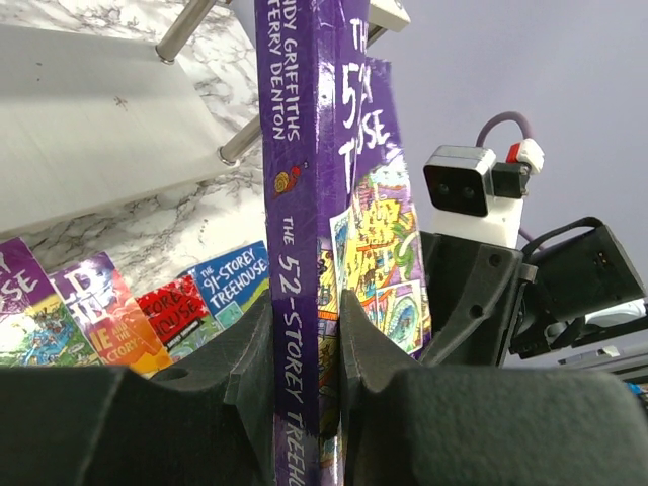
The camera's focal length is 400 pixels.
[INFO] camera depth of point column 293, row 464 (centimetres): 12
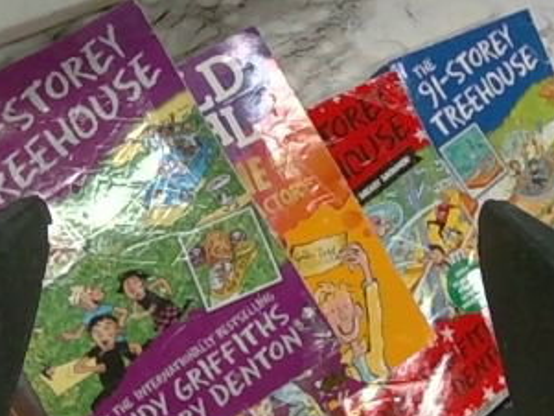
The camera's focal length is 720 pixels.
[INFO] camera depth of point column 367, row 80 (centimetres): 48
